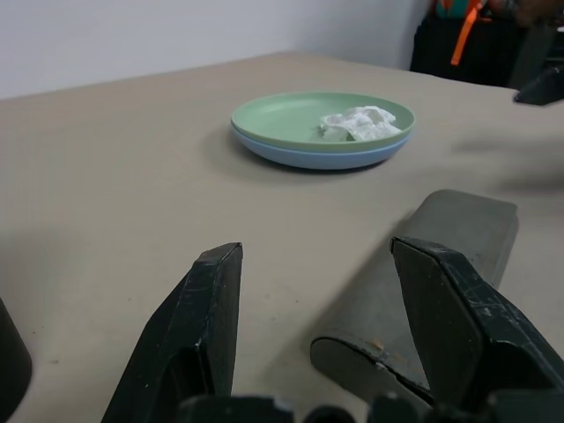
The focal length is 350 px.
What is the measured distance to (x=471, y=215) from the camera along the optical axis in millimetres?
219

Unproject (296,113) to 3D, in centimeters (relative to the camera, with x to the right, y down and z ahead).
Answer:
(1.8, -12.4, 43.0)

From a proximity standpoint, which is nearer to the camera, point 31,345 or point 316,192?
point 31,345

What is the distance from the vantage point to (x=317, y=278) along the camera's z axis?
204 mm

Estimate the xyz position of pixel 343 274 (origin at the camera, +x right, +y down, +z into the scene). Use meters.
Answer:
(0.036, 0.036, 0.207)

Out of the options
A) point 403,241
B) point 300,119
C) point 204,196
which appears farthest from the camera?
point 300,119

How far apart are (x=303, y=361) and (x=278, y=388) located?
1.7 cm

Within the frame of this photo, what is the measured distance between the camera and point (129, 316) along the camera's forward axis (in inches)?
7.13

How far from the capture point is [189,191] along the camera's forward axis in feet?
0.943

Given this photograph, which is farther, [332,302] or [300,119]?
[300,119]

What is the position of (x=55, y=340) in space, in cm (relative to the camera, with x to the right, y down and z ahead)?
(-11.1, 6.3, 16.9)

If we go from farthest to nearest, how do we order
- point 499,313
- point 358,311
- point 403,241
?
point 358,311 > point 403,241 > point 499,313

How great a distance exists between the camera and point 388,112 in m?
0.383

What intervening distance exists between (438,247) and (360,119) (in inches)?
11.57

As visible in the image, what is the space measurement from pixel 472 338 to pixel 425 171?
0.283 meters

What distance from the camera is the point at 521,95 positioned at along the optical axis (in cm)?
29.0

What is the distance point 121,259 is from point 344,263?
0.457 ft

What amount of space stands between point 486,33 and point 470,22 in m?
0.055

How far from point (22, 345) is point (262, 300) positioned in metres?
0.113

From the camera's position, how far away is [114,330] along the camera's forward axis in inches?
6.86

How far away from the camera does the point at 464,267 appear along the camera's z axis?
0.076 metres

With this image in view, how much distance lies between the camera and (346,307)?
15.6 centimetres

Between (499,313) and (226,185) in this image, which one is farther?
(226,185)
